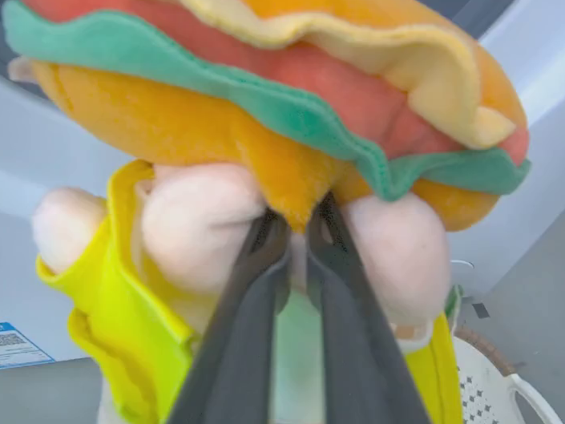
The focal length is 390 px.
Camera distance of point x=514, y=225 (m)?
I'd say 0.378 metres.
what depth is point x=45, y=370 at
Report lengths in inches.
I'd estimate 18.1 inches.
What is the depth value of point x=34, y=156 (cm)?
Approximately 26.5 centimetres.
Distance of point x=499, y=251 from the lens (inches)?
It's roughly 16.2 inches from the lens.
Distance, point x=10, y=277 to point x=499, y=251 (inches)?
Somewhere around 18.0 inches.
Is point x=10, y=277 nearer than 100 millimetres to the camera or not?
Nope.
